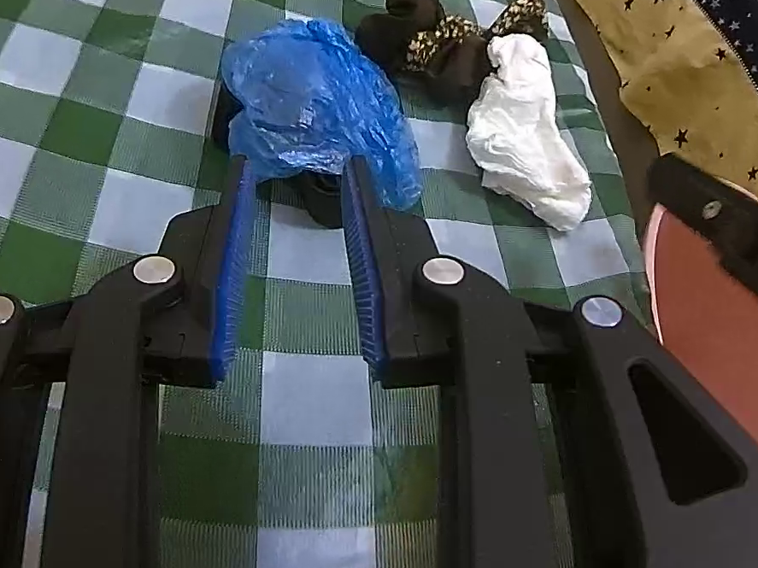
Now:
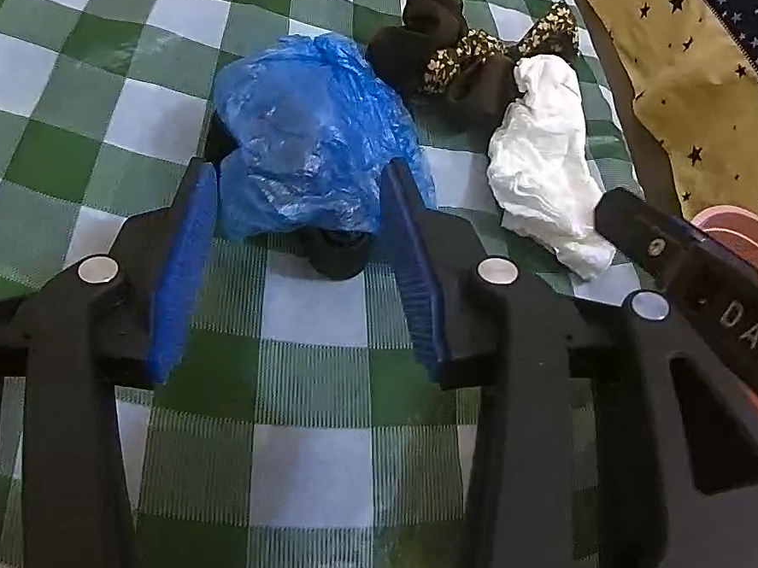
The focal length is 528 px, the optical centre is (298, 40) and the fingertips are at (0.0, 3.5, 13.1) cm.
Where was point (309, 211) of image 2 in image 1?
[305, 158]
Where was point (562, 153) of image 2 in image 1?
[534, 120]
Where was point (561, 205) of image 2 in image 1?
[533, 163]
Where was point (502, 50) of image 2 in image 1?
[478, 33]
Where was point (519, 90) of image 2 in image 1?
[492, 65]
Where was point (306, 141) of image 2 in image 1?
[300, 98]
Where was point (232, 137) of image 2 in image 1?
[238, 100]
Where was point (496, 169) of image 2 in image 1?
[473, 134]
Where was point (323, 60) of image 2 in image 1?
[314, 38]
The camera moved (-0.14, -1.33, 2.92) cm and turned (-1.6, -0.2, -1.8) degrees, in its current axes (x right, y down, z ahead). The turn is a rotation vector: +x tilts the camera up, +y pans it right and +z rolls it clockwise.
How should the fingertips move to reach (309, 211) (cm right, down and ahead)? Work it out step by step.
In image 1: (305, 158)
Lens distortion: small
With the camera's turn undone = (305, 158) rotated by (1.6, 0.2, 1.8) degrees = (303, 143)
Parallax in y = 143 - 211 = -68 px
Pixels from centre = 143 - 40 = 103 px
Depth = (focal length * move down - pixels from centre * move ahead) / parallax = (528 * (-1.33) - 103 * 2.92) / (-68) = (-702.24 - 300.76) / (-68) = -1003 / (-68) = 14.8 cm
Right of the camera = (x - centre x) * depth / focal length = (309 - 298) * 14.8 / 528 = 0.3 cm
Down from the camera = (y - centre y) * depth / focal length = (211 - 40) * 14.8 / 528 = 4.8 cm
From the fingertips = (right, down, depth) - fingertips = (0.3, 4.8, 14.8) - (0.0, 3.5, 13.1) = (0.3, 1.3, 1.7) cm
Between the fingers? no
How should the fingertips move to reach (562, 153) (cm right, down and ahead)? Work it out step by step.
In image 1: (534, 120)
Lens distortion: too large to triangulate
Estimated depth ≈ 19.6 cm
Right of the camera ≈ 11.0 cm
Down from the camera ≈ 4.7 cm
From the fingertips = (right, down, depth) - fingertips = (11.0, 4.7, 19.6) - (0.0, 3.5, 13.1) = (11.0, 1.2, 6.5) cm
Between the fingers? no
